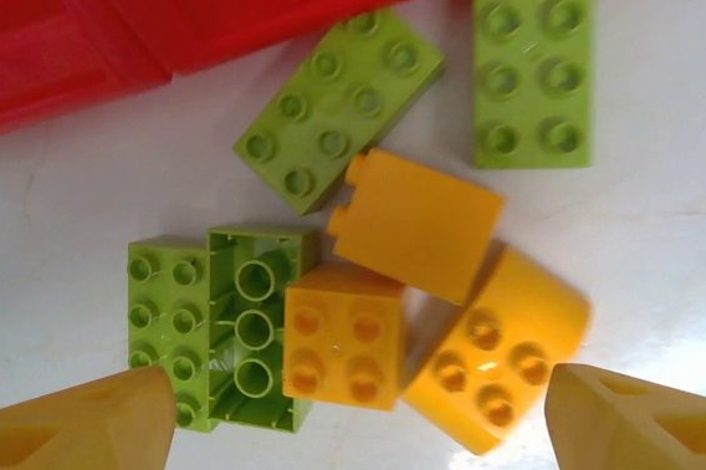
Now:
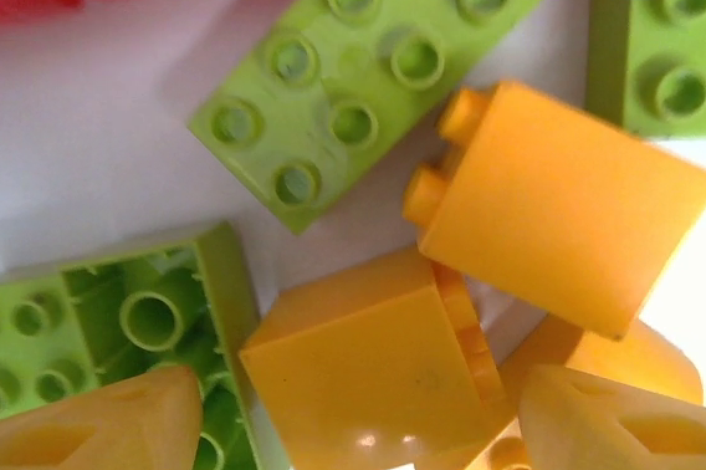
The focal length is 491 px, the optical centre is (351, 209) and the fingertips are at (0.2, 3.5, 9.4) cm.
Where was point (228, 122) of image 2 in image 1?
[256, 145]
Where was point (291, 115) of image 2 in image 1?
[294, 138]
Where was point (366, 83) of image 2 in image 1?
[338, 117]
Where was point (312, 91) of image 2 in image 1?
[306, 123]
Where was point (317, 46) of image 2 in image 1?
[307, 95]
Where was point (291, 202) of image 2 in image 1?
[295, 192]
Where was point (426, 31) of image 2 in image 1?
[372, 83]
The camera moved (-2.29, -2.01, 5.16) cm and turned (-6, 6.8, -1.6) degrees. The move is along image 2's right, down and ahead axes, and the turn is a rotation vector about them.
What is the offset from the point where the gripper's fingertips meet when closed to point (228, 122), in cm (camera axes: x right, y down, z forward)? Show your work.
In image 1: (256, 145)
Lens distortion: small
Without the rotation = (256, 145) rotated by (6, -6.8, 1.6) degrees = (194, 85)
Disparity in y = 85 − 122 = -37 px
Pixels from centre = 85 − 209 = -124 px
Depth = (focal length × move down − pixels from centre × move ahead) / disparity = (491 × (-2.01) − (-124) × 5.16) / (-37) = (-986.91 − (-639.84)) / (-37) = -347.07 / (-37) = 9.4 cm
Right of the camera = (x − centre x) × depth / focal length = (228 − 351) × 9.4 / 491 = -2.4 cm
Down from the camera = (y − centre y) × depth / focal length = (122 − 209) × 9.4 / 491 = -1.7 cm
Offset = (right, down, depth) − fingertips = (-2.4, -1.7, 9.4) − (0.2, 3.5, 9.4) = (-2.6, -5.2, 0.0) cm
Between the fingers? no
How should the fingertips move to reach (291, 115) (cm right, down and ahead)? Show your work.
In image 1: (294, 138)
Lens distortion: small
Without the rotation = (294, 138) rotated by (6, -6.8, 1.6) degrees = (235, 80)
Disparity in x = 235 − 291 = -56 px
Pixels from centre = 235 − 351 = -116 px
Depth = (focal length × move right − pixels from centre × move ahead) / disparity = (491 × (-2.29) − (-116) × 5.16) / (-56) = (-1124.39 − (-598.56)) / (-56) = -525.83 / (-56) = 9.4 cm
Right of the camera = (x − centre x) × depth / focal length = (291 − 351) × 9.4 / 491 = -1.1 cm
Down from the camera = (y − centre y) × depth / focal length = (115 − 209) × 9.4 / 491 = -1.8 cm
Offset = (right, down, depth) − fingertips = (-1.1, -1.8, 9.4) − (0.2, 3.5, 9.4) = (-1.3, -5.3, 0.0) cm
Between the fingers? no
